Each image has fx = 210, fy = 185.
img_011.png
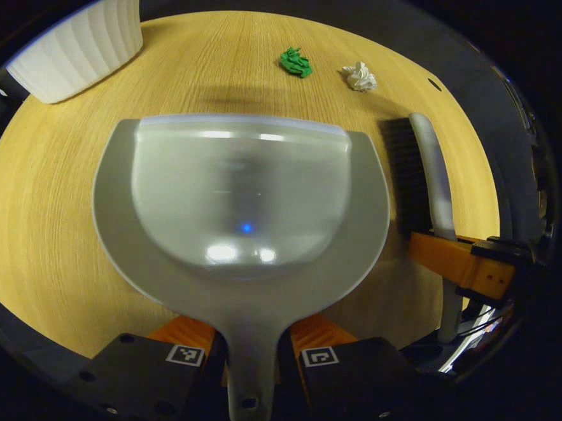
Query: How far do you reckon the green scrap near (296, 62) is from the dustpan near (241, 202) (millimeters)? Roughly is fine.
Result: 172 mm
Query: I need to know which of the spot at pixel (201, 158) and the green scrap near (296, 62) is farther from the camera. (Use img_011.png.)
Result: The green scrap near (296, 62)
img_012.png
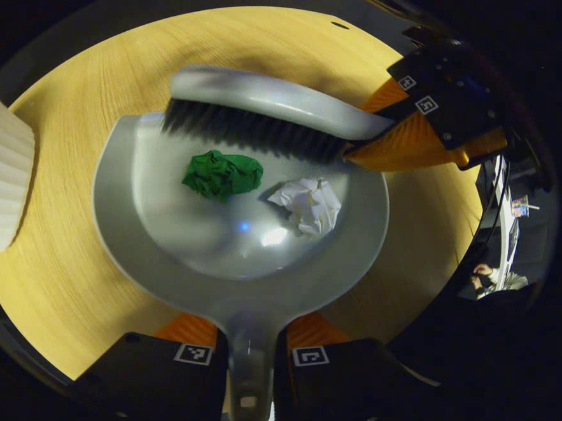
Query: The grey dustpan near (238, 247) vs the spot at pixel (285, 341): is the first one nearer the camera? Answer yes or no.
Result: No
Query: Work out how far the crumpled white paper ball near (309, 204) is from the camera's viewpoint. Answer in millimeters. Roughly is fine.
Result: 148 mm
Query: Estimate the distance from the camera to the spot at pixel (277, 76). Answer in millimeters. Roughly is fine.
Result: 165 mm
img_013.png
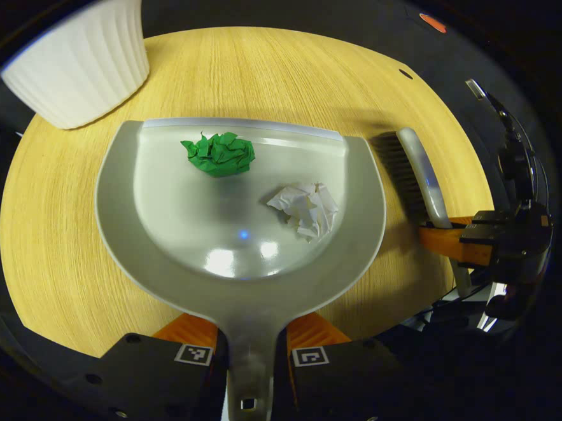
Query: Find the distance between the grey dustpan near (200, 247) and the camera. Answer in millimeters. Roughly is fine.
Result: 133 mm
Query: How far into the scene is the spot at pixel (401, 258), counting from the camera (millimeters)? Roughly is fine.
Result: 193 mm
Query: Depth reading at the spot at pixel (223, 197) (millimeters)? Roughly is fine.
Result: 145 mm
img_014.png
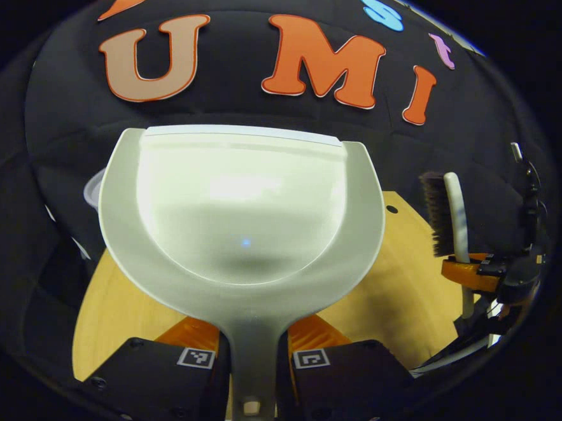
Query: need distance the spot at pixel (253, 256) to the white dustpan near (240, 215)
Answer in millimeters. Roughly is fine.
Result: 33 mm
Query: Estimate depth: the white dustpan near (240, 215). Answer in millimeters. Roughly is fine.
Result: 135 mm
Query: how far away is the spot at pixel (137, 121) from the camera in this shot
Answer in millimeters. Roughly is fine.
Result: 263 mm
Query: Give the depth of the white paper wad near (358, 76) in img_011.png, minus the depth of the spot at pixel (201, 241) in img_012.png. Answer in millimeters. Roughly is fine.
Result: 29 mm
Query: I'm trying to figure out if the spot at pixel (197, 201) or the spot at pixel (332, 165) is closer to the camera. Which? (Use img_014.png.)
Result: The spot at pixel (197, 201)
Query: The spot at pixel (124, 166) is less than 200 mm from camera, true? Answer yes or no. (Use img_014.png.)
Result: Yes
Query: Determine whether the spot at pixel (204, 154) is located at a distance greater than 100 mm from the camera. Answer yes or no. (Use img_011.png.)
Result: Yes
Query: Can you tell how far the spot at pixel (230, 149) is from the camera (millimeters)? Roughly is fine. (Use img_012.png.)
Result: 141 mm
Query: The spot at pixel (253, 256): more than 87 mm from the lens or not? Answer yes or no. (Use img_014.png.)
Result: Yes
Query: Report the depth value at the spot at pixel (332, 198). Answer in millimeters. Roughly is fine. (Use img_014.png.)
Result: 152 mm
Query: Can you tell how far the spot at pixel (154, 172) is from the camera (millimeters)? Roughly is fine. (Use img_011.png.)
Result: 121 mm
